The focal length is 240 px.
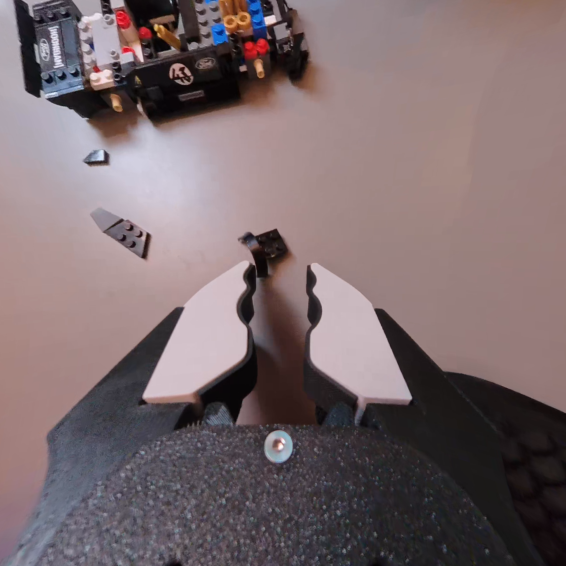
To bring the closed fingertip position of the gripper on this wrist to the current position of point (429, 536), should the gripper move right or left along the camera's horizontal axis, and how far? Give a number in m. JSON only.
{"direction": "right", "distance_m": 0.025}

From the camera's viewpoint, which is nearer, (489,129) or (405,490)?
(405,490)

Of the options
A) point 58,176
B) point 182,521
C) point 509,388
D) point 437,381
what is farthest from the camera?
point 58,176

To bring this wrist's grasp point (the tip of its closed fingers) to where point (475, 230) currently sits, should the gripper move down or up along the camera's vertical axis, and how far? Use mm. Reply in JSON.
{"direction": "up", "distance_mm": 24}

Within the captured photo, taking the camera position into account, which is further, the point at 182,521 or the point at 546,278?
the point at 546,278

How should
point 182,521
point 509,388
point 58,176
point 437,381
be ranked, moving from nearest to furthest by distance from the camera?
point 182,521, point 437,381, point 509,388, point 58,176

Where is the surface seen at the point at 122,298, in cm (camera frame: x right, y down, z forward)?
(-10.5, 1.0, 15.5)

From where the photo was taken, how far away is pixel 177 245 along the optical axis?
0.518 feet

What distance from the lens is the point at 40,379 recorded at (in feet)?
0.498

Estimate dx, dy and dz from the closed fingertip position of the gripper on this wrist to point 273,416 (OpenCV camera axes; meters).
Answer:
(-0.005, 0.091, 0.002)

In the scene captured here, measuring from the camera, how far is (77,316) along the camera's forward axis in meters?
0.155

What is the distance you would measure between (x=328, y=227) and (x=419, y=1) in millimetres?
175

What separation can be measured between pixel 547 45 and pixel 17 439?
431mm

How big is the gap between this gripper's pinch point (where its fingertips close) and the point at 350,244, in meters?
0.049

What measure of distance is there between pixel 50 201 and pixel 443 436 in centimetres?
24.2

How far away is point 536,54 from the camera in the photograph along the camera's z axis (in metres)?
0.160

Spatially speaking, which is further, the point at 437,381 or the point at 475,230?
the point at 475,230

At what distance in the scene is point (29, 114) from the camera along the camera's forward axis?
0.556 feet

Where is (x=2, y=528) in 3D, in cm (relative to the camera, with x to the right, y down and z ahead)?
(-17.0, 14.9, 14.4)

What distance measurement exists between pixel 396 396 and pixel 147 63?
208 millimetres

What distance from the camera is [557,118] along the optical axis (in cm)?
15.6

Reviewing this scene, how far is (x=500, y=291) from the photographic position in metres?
0.147

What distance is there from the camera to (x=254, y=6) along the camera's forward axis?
142 mm

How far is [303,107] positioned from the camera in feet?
0.536

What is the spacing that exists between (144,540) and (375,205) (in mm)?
171

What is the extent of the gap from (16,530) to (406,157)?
33.7cm

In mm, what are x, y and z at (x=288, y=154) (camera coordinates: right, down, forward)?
(4, -87, 161)
